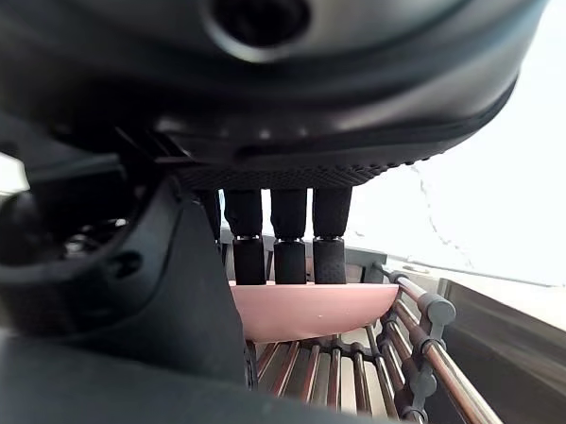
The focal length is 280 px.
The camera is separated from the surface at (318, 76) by 1.9 in.
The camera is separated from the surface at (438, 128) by 2.4 in.
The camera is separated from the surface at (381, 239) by 19.7 in.
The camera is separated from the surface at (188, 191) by 2.7 in.
